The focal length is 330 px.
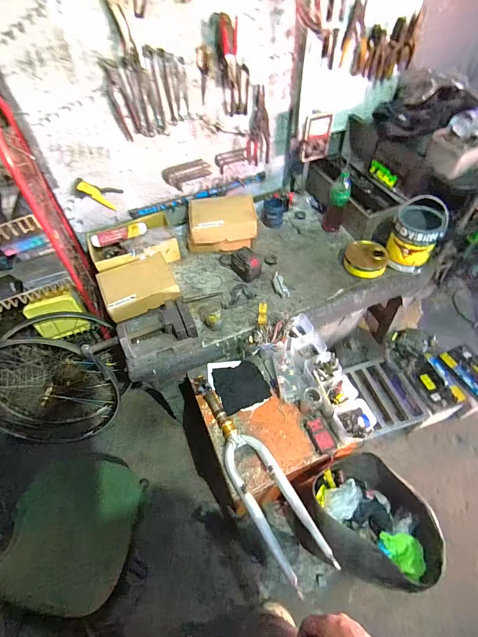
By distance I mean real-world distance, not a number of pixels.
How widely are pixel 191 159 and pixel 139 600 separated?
1.657m

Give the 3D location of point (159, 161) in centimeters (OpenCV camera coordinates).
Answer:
(-31.0, -61.6, 129.0)

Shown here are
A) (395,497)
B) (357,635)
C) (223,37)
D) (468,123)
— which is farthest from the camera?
(468,123)

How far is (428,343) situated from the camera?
1639 millimetres

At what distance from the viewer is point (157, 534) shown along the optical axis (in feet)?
4.197

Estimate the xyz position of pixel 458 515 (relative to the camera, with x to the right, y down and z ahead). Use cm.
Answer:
(86.2, 77.1, 129.5)

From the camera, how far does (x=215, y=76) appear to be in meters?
1.156

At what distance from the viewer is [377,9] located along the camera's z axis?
1.194m

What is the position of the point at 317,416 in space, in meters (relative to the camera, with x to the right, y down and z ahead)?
(0.250, 0.312, 1.052)

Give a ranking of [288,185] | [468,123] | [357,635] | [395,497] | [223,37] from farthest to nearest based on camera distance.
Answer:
1. [288,185]
2. [468,123]
3. [395,497]
4. [223,37]
5. [357,635]

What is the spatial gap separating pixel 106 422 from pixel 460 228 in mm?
1839

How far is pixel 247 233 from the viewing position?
1361 mm

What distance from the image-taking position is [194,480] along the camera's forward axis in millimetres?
1382

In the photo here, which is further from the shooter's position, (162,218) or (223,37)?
(162,218)

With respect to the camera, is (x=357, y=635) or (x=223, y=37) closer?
(x=357, y=635)

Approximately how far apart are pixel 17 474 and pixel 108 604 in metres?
0.663

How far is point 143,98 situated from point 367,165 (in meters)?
0.993

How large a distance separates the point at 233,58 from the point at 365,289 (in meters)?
0.930

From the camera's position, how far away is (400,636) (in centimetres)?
110.5

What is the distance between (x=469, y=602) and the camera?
115.0cm

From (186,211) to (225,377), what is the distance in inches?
30.47

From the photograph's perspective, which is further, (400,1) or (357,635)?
(400,1)

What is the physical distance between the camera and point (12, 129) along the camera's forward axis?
1030 millimetres
